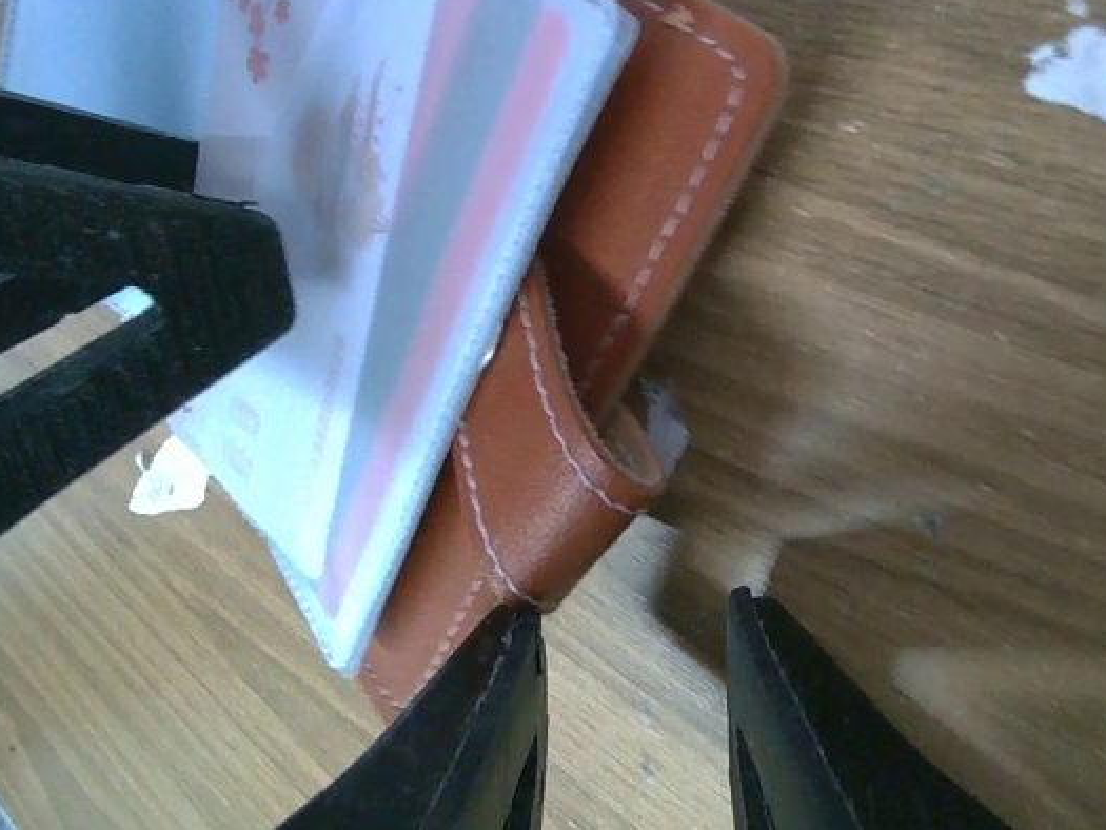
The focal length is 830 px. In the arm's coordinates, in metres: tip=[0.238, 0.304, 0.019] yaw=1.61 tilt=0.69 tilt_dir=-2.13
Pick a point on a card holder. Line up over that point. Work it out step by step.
Card holder: at (553, 466)
Where the gripper would land: (677, 621)
Error right in the picture: about -0.003 m
Error up in the picture: about 0.023 m
Picture right, in the arm's axes = (cos(yaw), sin(yaw)) = (cos(1.61), sin(1.61)) = (-0.039, 0.999)
Picture up, in the arm's axes = (-sin(yaw), cos(yaw)) = (-0.999, -0.039)
Move = error right * picture right + error up * picture up = -0.003 * (-0.039, 0.999) + 0.023 * (-0.999, -0.039) = (-0.023, -0.004) m
New position = tip + move = (0.238, 0.304) + (-0.023, -0.004) = (0.215, 0.300) m
Length of the move = sqrt((-0.023)^2 + (-0.004)^2) = 0.023 m
Lined up before the move (within 0.02 m)? 0.023 >= 0.02, so no
